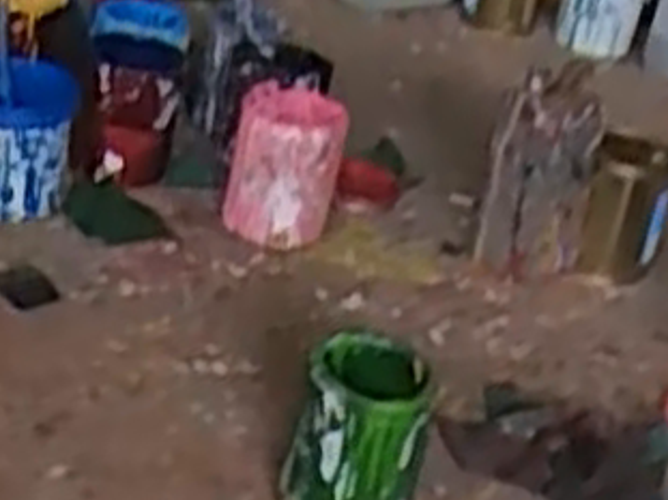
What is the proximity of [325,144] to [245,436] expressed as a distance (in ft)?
1.099

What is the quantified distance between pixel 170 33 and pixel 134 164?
0.168 metres

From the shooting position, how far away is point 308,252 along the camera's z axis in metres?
1.484

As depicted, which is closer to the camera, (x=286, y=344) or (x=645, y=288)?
(x=286, y=344)

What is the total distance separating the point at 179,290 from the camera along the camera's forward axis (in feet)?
4.579

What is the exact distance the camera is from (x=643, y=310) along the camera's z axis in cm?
148.8

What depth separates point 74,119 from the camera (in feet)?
4.641

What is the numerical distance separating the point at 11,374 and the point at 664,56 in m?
1.092

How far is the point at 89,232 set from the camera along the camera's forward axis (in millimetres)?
1488

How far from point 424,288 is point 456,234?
14.2 cm

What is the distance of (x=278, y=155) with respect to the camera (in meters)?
1.446

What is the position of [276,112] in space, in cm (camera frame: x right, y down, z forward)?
(-5.5, -13.1, 147.3)

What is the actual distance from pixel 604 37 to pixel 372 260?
693 millimetres

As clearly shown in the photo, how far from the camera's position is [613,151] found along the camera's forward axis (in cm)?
149.5

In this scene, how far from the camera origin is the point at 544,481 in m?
1.238

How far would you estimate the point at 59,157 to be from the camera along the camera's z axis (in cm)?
142.4

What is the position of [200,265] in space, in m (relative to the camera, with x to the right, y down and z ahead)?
(-0.124, 0.014, 1.435)

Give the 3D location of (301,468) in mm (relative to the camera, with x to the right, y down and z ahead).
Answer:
(-24, 158, 1120)

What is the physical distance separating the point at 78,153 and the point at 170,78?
141mm
